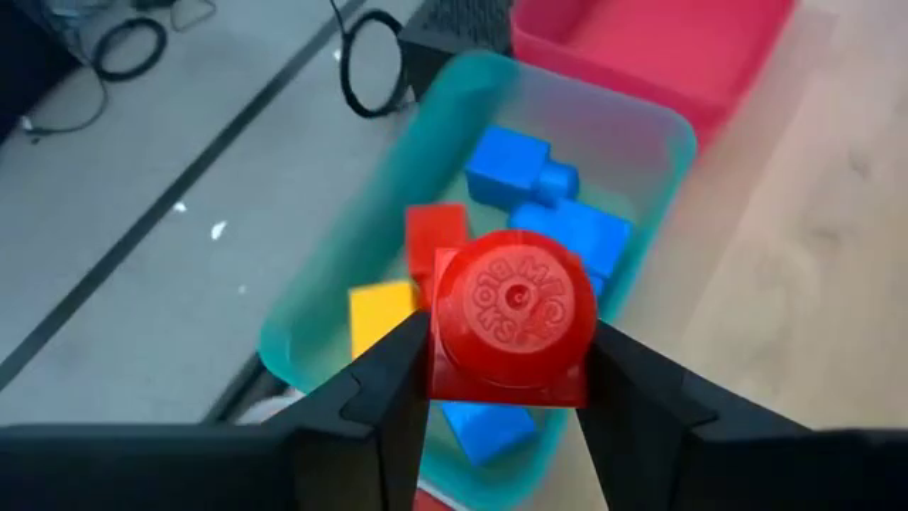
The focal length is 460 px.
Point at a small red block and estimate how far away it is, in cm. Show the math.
Pixel: (515, 298)
Edge pixels: (508, 403), (519, 232)
Span in the image = √((519 - 508)² + (403 - 232)²) = 171 px
Physical span ≈ 3.1 cm
Distance from the camera = focal length × physical span / span in the image = 460 × 3.1 / 171 = 8.3 cm
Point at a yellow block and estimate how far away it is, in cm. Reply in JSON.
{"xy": [383, 303], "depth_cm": 22.1}
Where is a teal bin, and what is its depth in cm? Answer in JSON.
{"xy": [616, 135], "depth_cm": 23.5}
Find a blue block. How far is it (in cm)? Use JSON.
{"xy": [493, 426], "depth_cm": 18.9}
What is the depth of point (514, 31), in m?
0.237
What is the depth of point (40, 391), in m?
1.188
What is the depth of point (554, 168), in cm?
24.1
